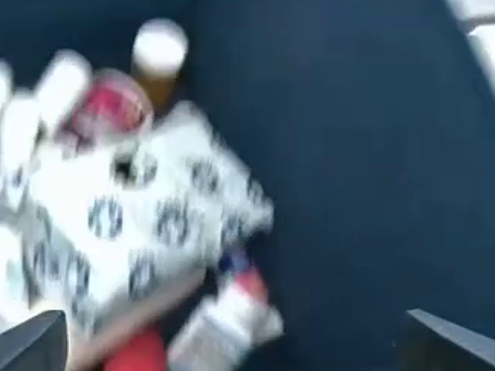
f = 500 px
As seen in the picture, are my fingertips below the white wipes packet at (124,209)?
Yes.
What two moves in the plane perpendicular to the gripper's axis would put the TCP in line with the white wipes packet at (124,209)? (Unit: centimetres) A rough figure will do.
6cm to the left / 4cm down.
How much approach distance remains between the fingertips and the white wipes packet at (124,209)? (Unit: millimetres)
242mm.
